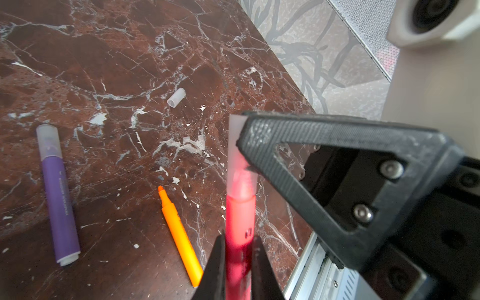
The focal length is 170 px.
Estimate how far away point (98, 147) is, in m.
0.207
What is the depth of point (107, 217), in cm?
18.5
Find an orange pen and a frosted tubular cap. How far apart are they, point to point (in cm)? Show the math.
Orange pen: at (180, 238), depth: about 20.2 cm
Frosted tubular cap: at (47, 131), depth: about 17.9 cm
Difference in the image plane: about 17.8 cm
Depth difference = 20.2 - 17.9 = 2.3 cm
Straight-line distance = sqrt(difference in the image plane^2 + depth difference^2) = sqrt(17.8^2 + 2.3^2) = 17.9 cm
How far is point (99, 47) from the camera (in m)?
0.262
